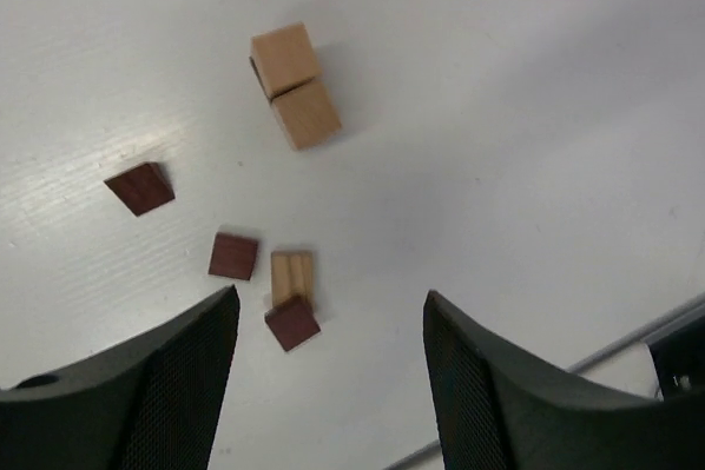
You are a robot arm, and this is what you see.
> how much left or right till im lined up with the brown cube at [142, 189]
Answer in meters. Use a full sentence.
Compared with the fingertips, the brown cube at [142, 189] sits off to the side by 0.131 m to the left.
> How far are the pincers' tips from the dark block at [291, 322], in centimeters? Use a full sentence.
The gap from the gripper tips to the dark block at [291, 322] is around 18.4 cm.
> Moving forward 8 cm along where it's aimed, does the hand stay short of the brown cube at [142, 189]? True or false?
true
